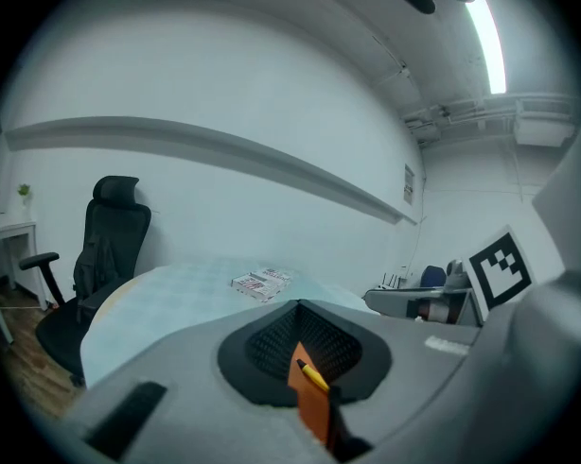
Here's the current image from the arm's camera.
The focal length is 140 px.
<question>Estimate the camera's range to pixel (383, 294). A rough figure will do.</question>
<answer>15 centimetres</answer>
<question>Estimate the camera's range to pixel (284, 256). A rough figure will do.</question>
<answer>109 centimetres</answer>
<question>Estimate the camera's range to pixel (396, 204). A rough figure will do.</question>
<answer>158 centimetres</answer>
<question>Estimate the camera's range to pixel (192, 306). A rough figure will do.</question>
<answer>37 centimetres</answer>
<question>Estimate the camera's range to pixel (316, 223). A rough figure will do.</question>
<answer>119 centimetres</answer>
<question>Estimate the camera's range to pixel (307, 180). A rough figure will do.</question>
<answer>111 centimetres</answer>
